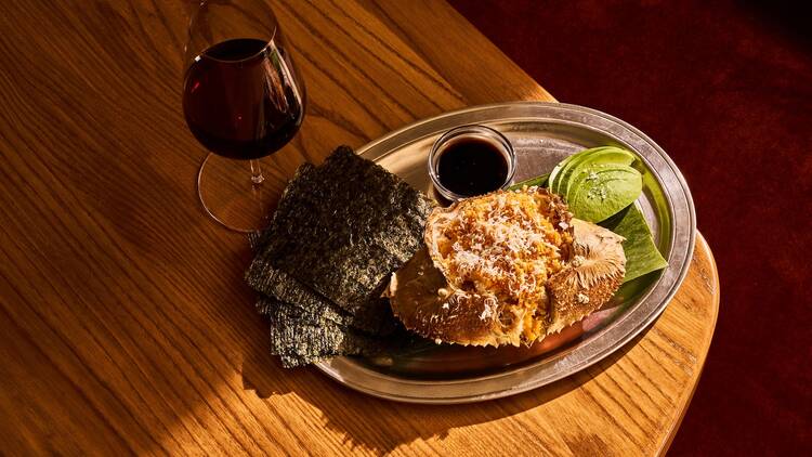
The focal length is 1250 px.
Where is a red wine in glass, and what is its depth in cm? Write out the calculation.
Location: (243, 99)
Opposite edges: (214, 44), (272, 153)
Apparent size = √((272 − 214)² + (153 − 44)²) = 123 px
Physical size ≈ 9.0 cm
Depth = focal length × physical size / apparent size = 1250 × 9.0 / 123 = 91.5 cm
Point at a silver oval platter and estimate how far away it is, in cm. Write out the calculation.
Location: (597, 329)
Opposite edges: (408, 401), (639, 131)
Apparent size = √((639 − 408)² + (401 − 131)²) = 355 px
Physical size ≈ 27.9 cm
Depth = focal length × physical size / apparent size = 1250 × 27.9 / 355 = 98.2 cm
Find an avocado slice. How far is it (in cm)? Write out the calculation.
Location: (592, 159)
Opposite edges: (559, 181), (627, 151)
Apparent size = √((627 − 559)² + (181 − 151)²) = 74 px
Physical size ≈ 6.0 cm
Depth = focal length × physical size / apparent size = 1250 × 6.0 / 74 = 101.4 cm
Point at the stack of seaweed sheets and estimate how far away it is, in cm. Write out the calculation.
Location: (335, 257)
Opposite edges: (291, 365), (371, 164)
Apparent size = √((371 − 291)² + (365 − 164)²) = 216 px
Physical size ≈ 16.8 cm
Depth = focal length × physical size / apparent size = 1250 × 16.8 / 216 = 97.2 cm
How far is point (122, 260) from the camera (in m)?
1.013
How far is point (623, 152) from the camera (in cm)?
100.5
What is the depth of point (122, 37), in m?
1.104
